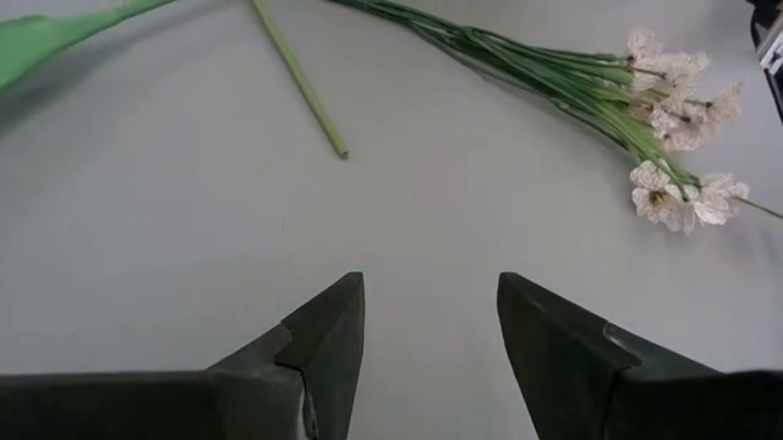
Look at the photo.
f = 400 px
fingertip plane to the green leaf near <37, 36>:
5 centimeters
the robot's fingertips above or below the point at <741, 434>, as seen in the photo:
above
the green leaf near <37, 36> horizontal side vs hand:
left
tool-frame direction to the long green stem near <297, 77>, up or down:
up
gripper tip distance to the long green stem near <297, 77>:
12 centimeters
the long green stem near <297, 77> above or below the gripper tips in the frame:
above
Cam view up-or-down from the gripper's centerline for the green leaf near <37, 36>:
up
